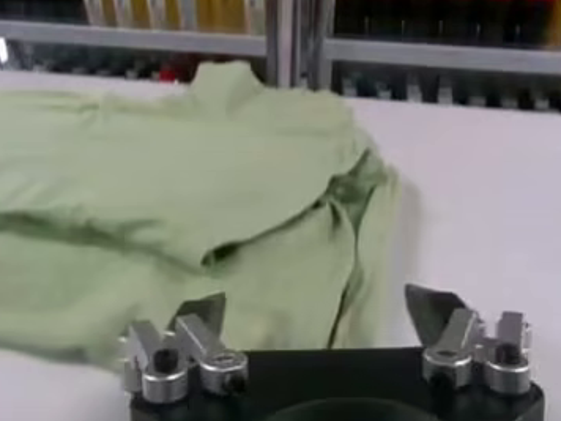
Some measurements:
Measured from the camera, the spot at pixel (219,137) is 0.467 meters away.
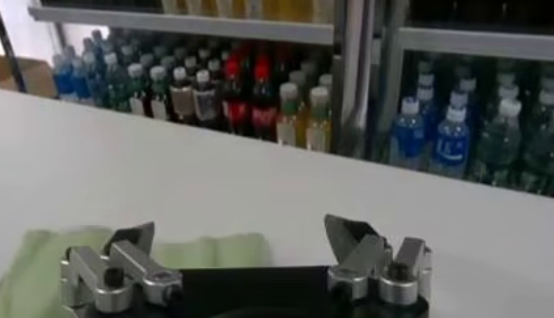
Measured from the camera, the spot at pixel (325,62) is 1.058 meters away.
